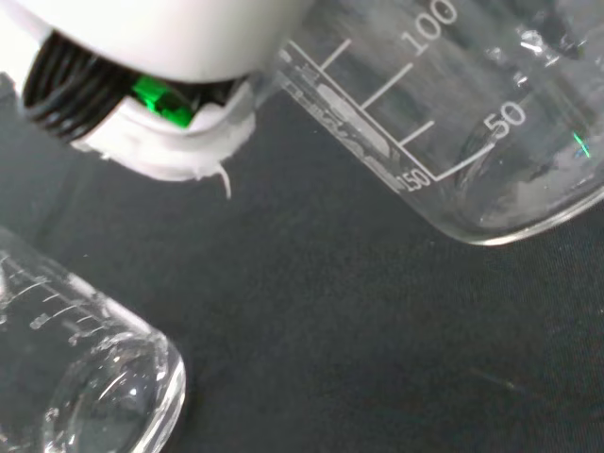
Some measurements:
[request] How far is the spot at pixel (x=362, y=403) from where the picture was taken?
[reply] 18.0 cm
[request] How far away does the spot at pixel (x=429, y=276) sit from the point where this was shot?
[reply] 19.6 cm
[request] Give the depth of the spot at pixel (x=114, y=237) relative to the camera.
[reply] 30.6 cm
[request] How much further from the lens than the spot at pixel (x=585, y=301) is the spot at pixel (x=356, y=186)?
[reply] 7.4 cm
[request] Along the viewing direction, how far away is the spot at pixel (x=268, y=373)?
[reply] 20.4 cm
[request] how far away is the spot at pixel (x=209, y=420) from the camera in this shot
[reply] 20.4 cm
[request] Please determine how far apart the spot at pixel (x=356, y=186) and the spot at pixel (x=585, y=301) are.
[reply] 10.2 cm
